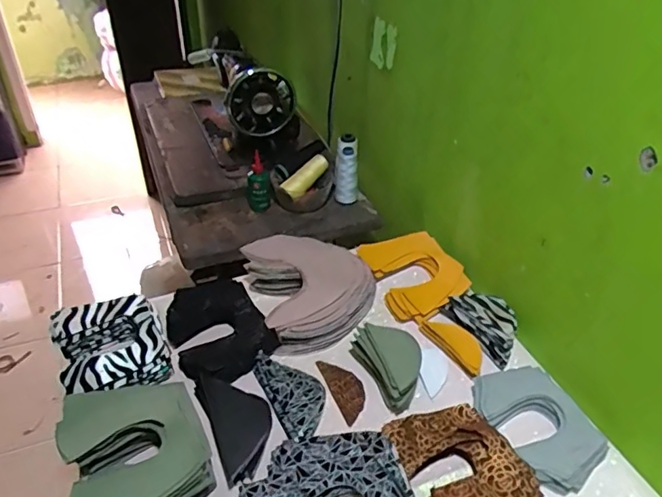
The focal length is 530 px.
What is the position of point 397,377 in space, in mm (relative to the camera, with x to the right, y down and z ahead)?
(84, 162, 675)

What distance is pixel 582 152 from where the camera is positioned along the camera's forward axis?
1.992ft

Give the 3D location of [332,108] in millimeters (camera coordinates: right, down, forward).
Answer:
(4, -311, 1188)

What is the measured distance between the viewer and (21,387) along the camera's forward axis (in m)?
1.562

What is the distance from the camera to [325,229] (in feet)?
3.287

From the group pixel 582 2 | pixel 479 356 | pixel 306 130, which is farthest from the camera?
pixel 306 130

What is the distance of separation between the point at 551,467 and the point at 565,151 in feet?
1.195

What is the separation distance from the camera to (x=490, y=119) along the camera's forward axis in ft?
2.442

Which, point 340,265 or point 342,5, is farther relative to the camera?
point 342,5

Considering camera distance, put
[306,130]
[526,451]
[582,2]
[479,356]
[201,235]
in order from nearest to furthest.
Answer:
1. [582,2]
2. [526,451]
3. [479,356]
4. [201,235]
5. [306,130]

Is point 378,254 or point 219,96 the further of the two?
point 219,96

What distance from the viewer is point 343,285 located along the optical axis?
795 millimetres

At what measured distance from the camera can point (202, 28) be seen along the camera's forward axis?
222.5 centimetres

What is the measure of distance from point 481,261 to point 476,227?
0.054 m

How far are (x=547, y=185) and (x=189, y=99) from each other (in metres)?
1.017

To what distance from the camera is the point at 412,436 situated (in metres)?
0.629

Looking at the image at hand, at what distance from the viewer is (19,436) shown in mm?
1444

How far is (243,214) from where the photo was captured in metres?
1.027

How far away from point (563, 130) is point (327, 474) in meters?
0.477

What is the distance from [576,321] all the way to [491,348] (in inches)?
4.88

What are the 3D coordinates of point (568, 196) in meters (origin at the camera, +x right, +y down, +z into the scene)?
(0.284, -0.062, 0.640)

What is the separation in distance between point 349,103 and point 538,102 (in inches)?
22.80
